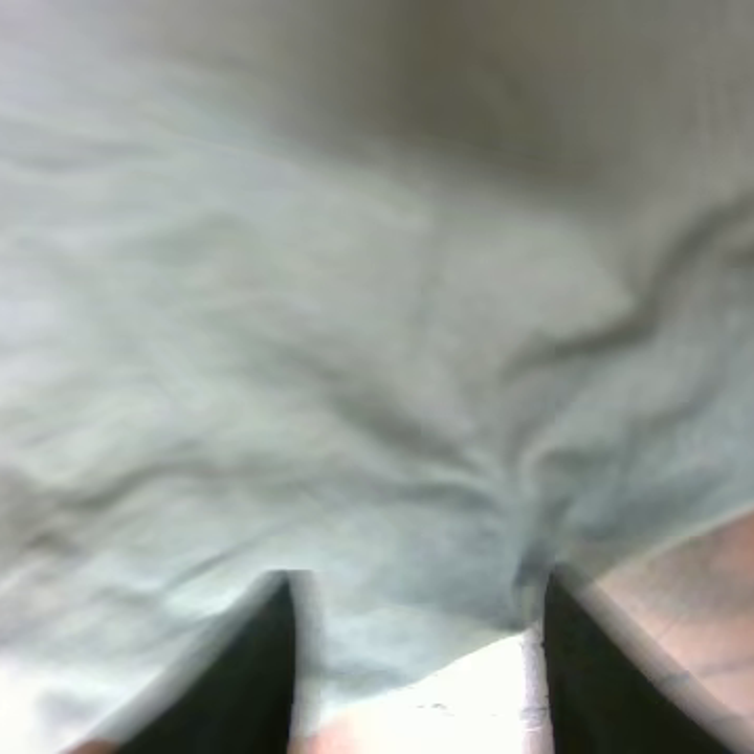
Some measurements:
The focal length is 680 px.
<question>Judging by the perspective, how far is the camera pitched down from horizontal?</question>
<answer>75°</answer>
